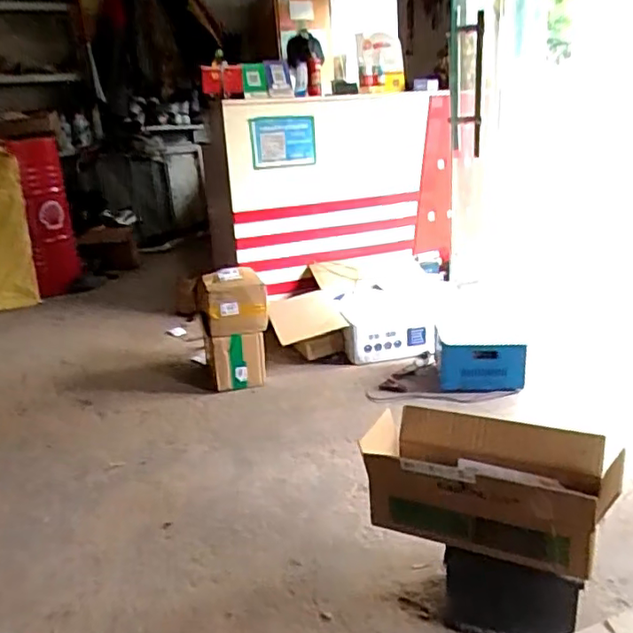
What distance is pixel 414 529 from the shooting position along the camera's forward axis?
1.077m

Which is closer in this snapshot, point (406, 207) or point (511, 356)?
point (511, 356)

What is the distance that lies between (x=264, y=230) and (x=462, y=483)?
193.9 centimetres

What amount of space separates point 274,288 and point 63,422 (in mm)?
1098

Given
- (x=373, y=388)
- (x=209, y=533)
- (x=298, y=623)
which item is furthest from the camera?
(x=373, y=388)

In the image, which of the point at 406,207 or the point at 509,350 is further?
the point at 406,207

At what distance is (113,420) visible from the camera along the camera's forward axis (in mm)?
2076

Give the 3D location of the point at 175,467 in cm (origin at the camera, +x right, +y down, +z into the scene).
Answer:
(-40.1, 42.9, 171.8)

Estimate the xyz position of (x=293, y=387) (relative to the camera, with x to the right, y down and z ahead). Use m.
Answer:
(-0.079, 0.251, 2.119)

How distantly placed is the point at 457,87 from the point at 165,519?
5.671 feet

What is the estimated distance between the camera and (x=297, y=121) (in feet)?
8.407

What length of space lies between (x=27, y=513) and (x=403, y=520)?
3.459 feet

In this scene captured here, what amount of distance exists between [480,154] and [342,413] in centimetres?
120.3

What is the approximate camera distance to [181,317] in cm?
289.8

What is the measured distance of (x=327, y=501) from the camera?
1.496m

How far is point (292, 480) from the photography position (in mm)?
1590

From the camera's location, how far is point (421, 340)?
2230 millimetres

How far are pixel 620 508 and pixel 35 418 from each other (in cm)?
183.7

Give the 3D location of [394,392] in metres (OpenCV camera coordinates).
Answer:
(0.258, 0.252, 2.001)

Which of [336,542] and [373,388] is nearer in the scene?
[336,542]

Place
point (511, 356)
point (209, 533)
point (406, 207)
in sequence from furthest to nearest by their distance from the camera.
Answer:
point (406, 207) > point (511, 356) > point (209, 533)

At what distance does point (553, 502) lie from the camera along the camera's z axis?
911 millimetres

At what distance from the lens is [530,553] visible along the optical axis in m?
0.984
